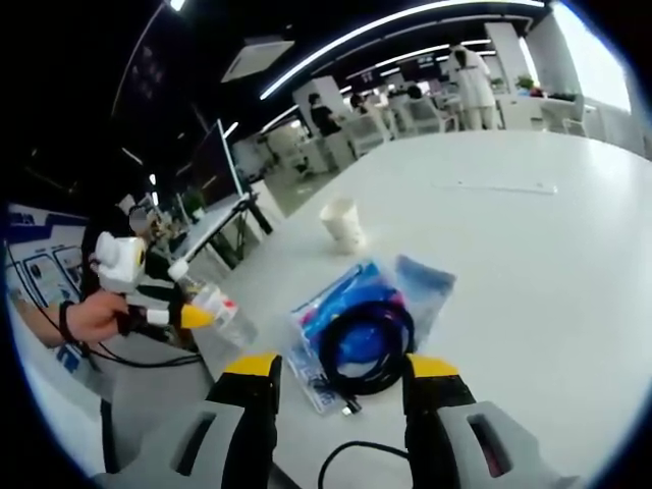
What's the distance between pixel (x=504, y=292) and pixel (x=205, y=305)? Report lengths in centimetres. Leave out the unit.

39

What's the distance between the blue bag at (x=348, y=291) and pixel (x=433, y=87)? Report lengths in centimetres. Leave out the unit.

332

What's the distance between pixel (x=256, y=166) and pixel (x=340, y=123)? Report lengths in centimetres. Leave out the unit.

251

What's the distance between pixel (x=383, y=401) and pixel (x=384, y=355)? Report lengths in centimetres. Leave out the unit.

5

Measured from the camera, is the blue bag at (x=348, y=291) farther than pixel (x=256, y=166)? True or false?

False

